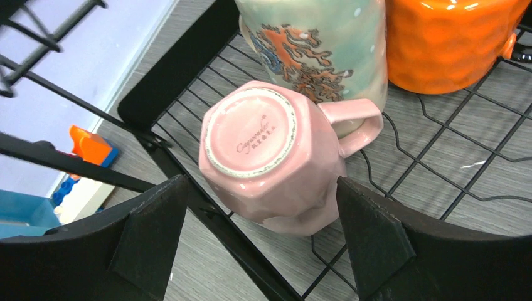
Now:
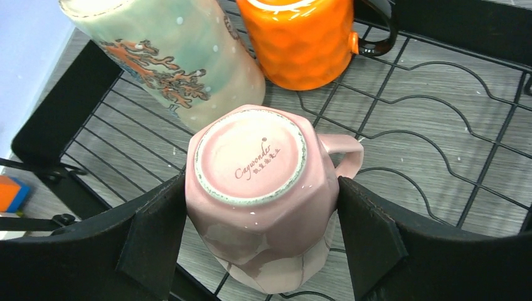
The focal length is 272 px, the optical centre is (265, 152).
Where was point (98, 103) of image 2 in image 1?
[194, 78]
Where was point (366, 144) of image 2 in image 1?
[494, 167]
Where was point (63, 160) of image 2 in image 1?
[153, 130]
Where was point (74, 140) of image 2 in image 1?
[167, 112]
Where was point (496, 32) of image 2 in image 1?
out of view
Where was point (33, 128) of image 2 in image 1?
[136, 94]
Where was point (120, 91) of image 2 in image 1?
[217, 70]
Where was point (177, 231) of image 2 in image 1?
on the gripper
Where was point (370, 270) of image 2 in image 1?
on the gripper
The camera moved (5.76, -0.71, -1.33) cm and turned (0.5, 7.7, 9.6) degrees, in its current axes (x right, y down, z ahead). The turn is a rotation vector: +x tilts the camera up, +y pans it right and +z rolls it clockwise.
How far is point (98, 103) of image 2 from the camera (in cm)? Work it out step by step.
Same point in image 1: (194, 78)
Lens distortion: small
Without the rotation = (194, 78) rotated by (-0.5, -7.7, -9.6) degrees = (142, 94)
Disparity in x = 142 - 98 = 44 px
Pixels from centre = 142 - 265 = -123 px
Depth = (focal length * move right - pixels from centre * move ahead) / disparity = (272 * 5.76 - (-123) * (-1.33)) / 44 = (1566.72 - 163.59) / 44 = 1403.13 / 44 = 31.9 cm
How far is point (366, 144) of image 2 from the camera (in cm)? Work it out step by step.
Same point in image 1: (494, 167)
Lens distortion: small
Without the rotation = (494, 167) rotated by (-0.5, -7.7, -9.6) degrees = (437, 136)
Disparity in x = 437 - 366 = 71 px
Pixels from centre = 437 - 265 = 172 px
Depth = (focal length * move right - pixels from centre * move ahead) / disparity = (272 * 5.76 - 172 * (-1.33)) / 71 = (1566.72 - (-228.76)) / 71 = 1795.48 / 71 = 25.3 cm
